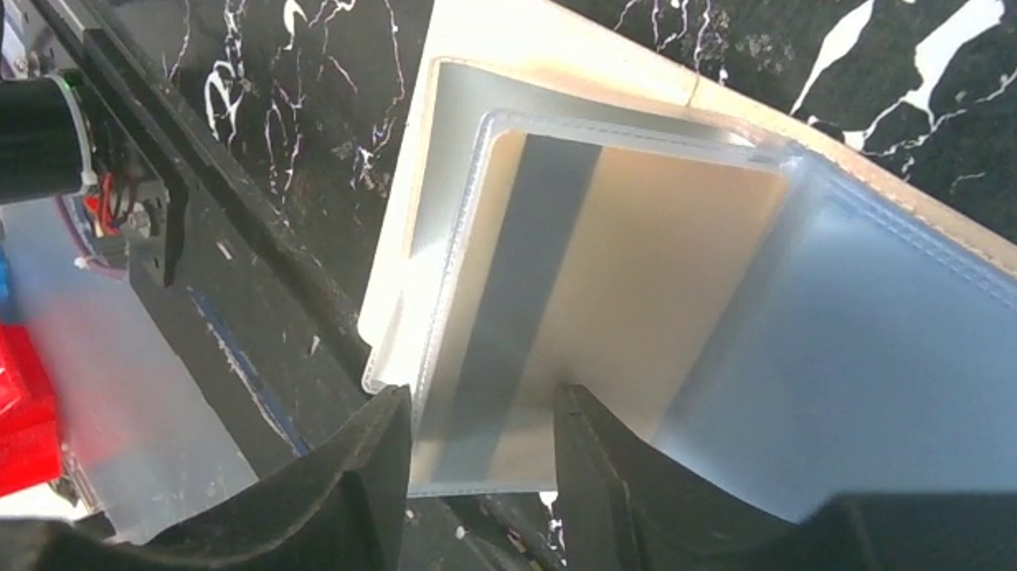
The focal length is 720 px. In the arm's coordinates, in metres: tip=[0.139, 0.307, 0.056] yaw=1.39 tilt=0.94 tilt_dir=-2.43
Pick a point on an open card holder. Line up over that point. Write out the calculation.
Open card holder: at (946, 365)
Where the gripper would land: (587, 335)
Gap right in the image ≈ 0.078 m
Gap up in the image ≈ 0.019 m (measured parallel to the ground, though from here the point appears below the landing spot)
Image right, in the arm's axes = (cos(yaw), sin(yaw)) = (cos(1.39), sin(1.39)) = (0.180, 0.984)
Image up, in the arm's axes = (-sin(yaw), cos(yaw)) = (-0.984, 0.180)
Move = gap right × image right + gap up × image up = 0.078 × (0.180, 0.984) + 0.019 × (-0.984, 0.180) = (-0.005, 0.080) m
New position = tip + move = (0.139, 0.307) + (-0.005, 0.080) = (0.134, 0.387) m
Length of the move = √((-0.005)² + 0.080²) = 0.080 m
Already lined up (within 0.02 m)? 0.080 ≥ 0.02, so no
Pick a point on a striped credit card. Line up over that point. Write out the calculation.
Striped credit card: at (616, 266)
Where the gripper would land: (587, 335)
Gap right in the image ≈ 0.029 m
Gap up in the image ≈ 0.031 m
Image right, in the arm's axes = (cos(yaw), sin(yaw)) = (cos(1.39), sin(1.39)) = (0.180, 0.984)
Image up, in the arm's axes = (-sin(yaw), cos(yaw)) = (-0.984, 0.180)
Move = gap right × image right + gap up × image up = 0.029 × (0.180, 0.984) + 0.031 × (-0.984, 0.180) = (-0.025, 0.034) m
New position = tip + move = (0.139, 0.307) + (-0.025, 0.034) = (0.114, 0.341) m
Length of the move = √((-0.025)² + 0.034²) = 0.042 m
Already lined up (within 0.02 m)? 0.042 ≥ 0.02, so no
